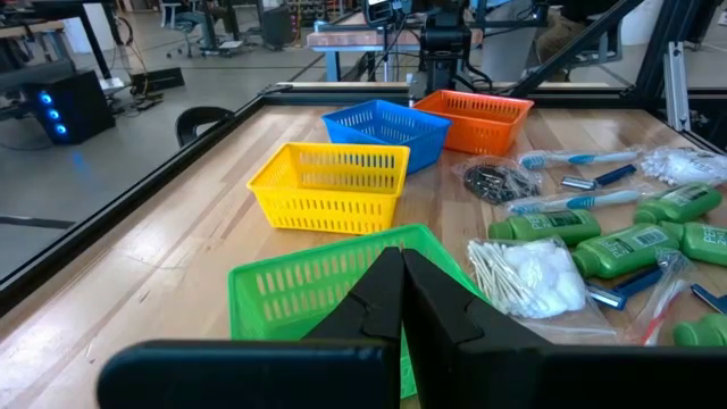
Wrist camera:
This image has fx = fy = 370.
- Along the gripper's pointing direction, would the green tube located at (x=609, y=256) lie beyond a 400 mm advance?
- no
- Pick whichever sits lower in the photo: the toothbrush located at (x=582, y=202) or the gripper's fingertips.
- the gripper's fingertips
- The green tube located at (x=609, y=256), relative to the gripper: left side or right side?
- right
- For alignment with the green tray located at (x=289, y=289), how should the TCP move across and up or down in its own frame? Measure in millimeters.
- 70 mm left; 100 mm down
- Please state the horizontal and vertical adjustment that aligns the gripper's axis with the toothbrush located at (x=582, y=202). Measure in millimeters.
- 228 mm right; 77 mm down
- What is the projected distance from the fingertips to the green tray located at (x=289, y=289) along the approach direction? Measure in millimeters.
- 148 mm
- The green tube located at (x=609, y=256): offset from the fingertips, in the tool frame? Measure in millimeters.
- 195 mm right; 88 mm down; 180 mm forward
